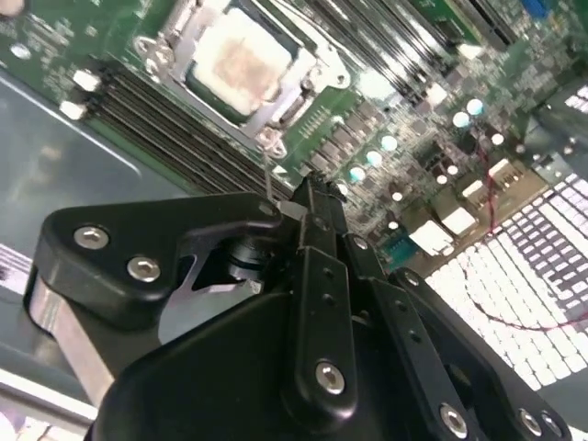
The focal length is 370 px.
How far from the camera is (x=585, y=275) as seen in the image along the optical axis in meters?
0.15

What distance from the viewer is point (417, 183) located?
9.17 inches

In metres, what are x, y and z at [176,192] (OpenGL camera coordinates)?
(-0.076, 0.017, -0.240)

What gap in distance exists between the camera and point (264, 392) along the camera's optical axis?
0.06m

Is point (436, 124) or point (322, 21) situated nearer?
point (322, 21)

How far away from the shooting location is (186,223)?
0.09 metres

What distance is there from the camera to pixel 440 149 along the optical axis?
220 mm

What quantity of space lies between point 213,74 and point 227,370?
171 mm

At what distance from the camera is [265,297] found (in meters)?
0.09

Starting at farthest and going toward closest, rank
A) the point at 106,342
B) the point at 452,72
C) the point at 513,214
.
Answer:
the point at 513,214 > the point at 452,72 > the point at 106,342

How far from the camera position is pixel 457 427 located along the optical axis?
2.48 inches

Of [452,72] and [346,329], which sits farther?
[452,72]

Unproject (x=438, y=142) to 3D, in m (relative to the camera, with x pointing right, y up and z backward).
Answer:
(0.088, 0.046, -0.218)

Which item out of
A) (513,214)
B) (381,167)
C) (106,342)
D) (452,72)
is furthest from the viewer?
(381,167)

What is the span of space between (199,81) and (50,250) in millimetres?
155

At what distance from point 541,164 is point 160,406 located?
0.22 metres

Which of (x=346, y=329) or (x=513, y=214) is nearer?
(x=346, y=329)

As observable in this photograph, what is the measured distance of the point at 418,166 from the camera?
0.744 feet

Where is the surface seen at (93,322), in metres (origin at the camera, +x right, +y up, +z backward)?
(-0.037, -0.019, -0.067)

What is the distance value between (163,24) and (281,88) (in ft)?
0.23

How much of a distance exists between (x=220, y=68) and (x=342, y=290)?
0.15 m

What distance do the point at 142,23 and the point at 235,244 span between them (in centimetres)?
15.2

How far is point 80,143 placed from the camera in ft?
0.69
